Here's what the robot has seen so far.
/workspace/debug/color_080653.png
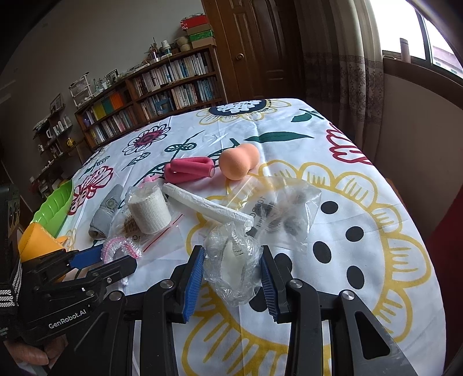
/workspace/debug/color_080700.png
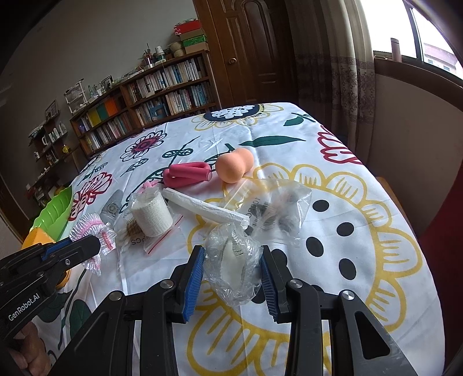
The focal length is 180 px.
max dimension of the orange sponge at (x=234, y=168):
53 mm.
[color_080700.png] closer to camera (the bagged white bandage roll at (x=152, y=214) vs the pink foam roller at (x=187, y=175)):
The bagged white bandage roll.
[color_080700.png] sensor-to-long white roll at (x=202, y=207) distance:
187 mm.
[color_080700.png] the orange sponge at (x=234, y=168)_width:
35 mm.
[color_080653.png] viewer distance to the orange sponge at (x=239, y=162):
195 mm.
